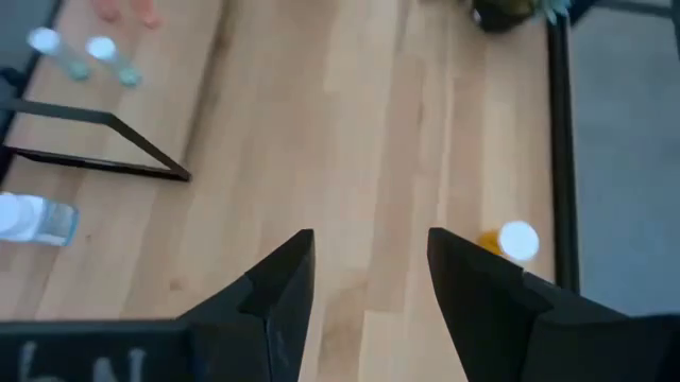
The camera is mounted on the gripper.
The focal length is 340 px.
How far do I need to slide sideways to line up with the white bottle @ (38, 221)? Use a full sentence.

The sideways correction needed to align the end effector with the white bottle @ (38, 221) is 330 millimeters left.

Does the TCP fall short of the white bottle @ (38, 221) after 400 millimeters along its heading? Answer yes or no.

no

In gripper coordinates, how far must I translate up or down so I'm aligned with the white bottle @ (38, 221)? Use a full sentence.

The up/down offset of the white bottle @ (38, 221) from the tool axis, in the gripper's own frame, is 104 millimeters down.

